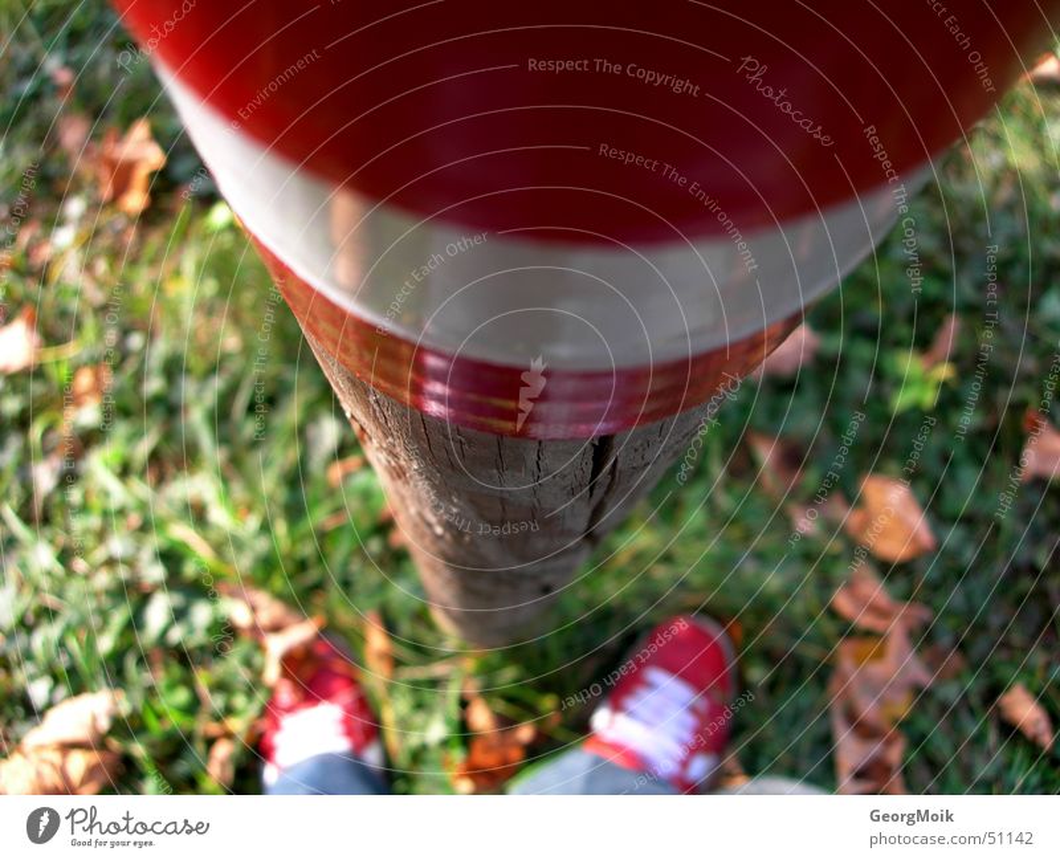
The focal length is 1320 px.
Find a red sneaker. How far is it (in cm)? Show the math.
Location: (671, 704)
Endpoints: (643, 771), (705, 619)
Span in the image = sqrt((705 - 643)^2 + (771 - 619)^2) = 164 px
Physical span ≈ 19.0 cm
Distance from the camera = focal length * physical span / span in the image = 1320 * 19.0 / 164 = 152.9 cm
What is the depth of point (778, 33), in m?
0.68
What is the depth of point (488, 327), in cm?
78.6
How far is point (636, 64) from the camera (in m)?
0.68
